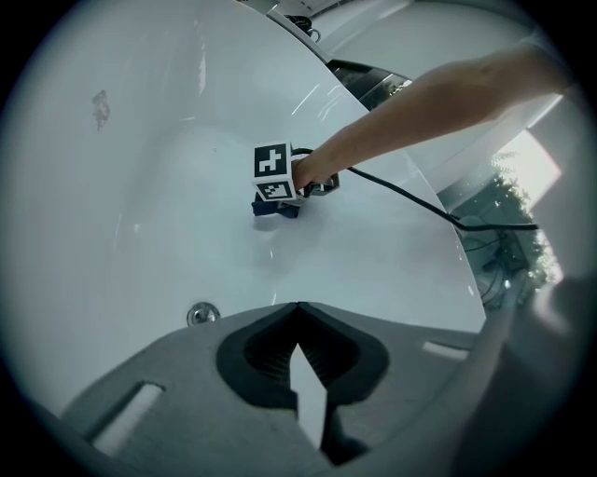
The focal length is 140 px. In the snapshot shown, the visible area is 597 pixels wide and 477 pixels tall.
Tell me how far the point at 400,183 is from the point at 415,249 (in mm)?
170

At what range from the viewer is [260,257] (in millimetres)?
374

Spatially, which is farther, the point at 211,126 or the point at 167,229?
the point at 211,126

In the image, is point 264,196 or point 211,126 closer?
point 264,196

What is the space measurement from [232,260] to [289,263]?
149mm

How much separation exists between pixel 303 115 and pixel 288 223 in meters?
0.439

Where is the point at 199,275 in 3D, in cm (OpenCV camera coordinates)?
(-21.2, 8.4, 26.1)

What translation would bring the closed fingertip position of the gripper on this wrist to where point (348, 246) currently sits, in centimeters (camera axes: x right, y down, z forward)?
(10.7, -3.0, 20.4)

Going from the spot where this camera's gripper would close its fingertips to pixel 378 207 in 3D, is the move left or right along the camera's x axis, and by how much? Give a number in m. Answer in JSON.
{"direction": "right", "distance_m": 0.179}

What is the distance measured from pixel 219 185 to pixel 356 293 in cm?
47.5

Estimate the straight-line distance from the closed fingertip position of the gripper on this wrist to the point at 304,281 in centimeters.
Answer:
25.2

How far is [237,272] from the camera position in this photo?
32.0 centimetres

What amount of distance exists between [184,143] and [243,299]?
53.7cm

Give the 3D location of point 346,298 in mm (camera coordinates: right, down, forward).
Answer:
(110, 142, 297)

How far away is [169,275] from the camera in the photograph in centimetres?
21.7

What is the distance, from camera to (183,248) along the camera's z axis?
10.18 inches

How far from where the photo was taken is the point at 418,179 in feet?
0.936

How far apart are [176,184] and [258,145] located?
0.278 m

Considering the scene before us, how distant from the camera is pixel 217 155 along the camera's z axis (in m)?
0.427

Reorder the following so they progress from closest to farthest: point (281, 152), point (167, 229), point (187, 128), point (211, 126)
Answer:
1. point (281, 152)
2. point (167, 229)
3. point (187, 128)
4. point (211, 126)

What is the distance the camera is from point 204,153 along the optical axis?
0.394 meters

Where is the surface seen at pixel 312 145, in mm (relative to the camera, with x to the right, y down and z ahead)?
(48, -297, 415)

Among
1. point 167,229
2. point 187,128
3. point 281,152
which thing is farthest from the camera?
point 187,128

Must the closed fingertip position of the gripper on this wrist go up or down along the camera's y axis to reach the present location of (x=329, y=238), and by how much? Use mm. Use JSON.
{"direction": "up", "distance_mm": 47}

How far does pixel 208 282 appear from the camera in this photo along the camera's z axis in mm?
268

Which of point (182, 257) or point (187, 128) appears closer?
point (182, 257)

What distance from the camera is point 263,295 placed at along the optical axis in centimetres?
33.2
